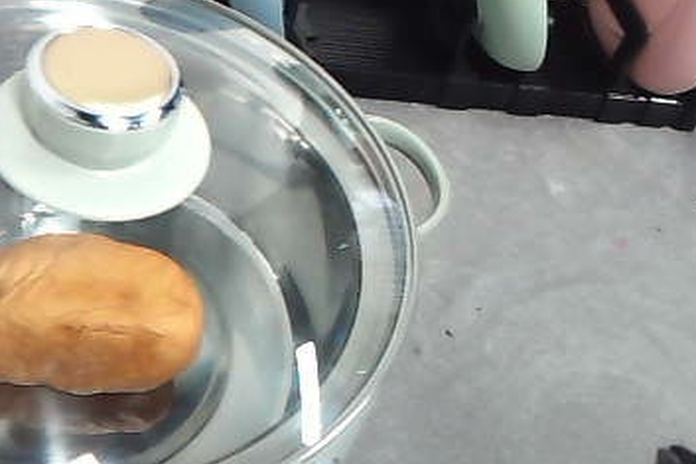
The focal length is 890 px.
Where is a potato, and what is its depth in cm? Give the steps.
Pixel: (83, 314)
Endpoints: (66, 390), (90, 235)
Apparent span = sqrt((90 - 66)^2 + (390 - 235)^2) = 157 px
True span: about 6.0 cm
Distance = focal length * true span / apparent span = 890 * 6.0 / 157 = 34.0 cm
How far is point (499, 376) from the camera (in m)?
0.493
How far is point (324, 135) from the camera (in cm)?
38.0
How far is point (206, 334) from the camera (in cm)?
40.5
